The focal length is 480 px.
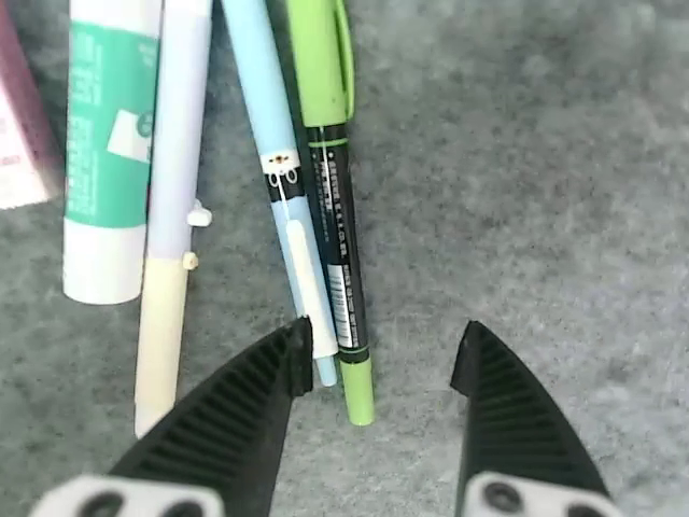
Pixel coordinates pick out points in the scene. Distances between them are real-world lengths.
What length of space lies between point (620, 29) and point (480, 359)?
11.3 centimetres

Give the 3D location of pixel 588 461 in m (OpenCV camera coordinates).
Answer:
(0.040, 0.034, 0.082)

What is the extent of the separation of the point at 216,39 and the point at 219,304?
0.260 ft

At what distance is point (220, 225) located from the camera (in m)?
0.151

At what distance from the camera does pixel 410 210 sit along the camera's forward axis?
0.157 m

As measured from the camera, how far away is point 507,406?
9.7 centimetres

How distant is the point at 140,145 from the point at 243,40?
3.9cm

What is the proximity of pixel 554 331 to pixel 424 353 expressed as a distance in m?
0.048

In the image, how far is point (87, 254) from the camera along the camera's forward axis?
134 mm

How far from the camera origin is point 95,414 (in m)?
0.163

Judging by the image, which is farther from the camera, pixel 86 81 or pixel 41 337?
pixel 41 337

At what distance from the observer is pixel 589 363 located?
182 millimetres

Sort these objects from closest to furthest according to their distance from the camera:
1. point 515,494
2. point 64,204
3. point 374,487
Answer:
point 515,494
point 64,204
point 374,487

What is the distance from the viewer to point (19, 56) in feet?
0.426

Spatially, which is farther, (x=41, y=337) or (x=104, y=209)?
(x=41, y=337)

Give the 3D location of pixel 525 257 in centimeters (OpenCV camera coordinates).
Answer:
(5.9, 0.0, 16.6)

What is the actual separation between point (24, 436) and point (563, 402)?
19.2 cm

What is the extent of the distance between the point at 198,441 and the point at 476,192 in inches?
4.38

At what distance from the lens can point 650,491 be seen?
20.5 centimetres

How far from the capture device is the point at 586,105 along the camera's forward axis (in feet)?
0.506

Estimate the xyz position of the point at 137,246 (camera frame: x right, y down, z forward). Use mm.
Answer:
(-61, -4, 138)

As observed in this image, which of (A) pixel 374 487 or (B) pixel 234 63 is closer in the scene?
(B) pixel 234 63

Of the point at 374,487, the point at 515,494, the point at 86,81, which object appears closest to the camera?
the point at 515,494
